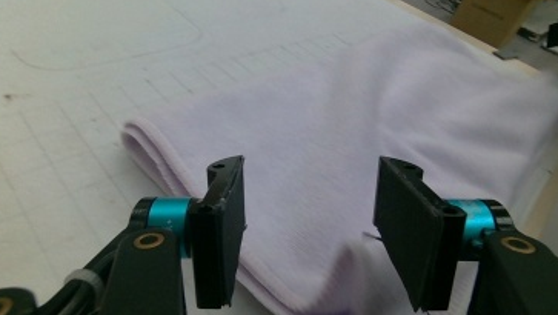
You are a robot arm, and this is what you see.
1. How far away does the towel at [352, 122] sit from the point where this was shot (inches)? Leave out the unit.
9.8
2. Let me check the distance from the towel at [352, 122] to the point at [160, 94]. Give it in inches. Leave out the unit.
5.5
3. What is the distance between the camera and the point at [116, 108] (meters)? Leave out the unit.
0.213
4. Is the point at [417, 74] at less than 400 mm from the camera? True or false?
True
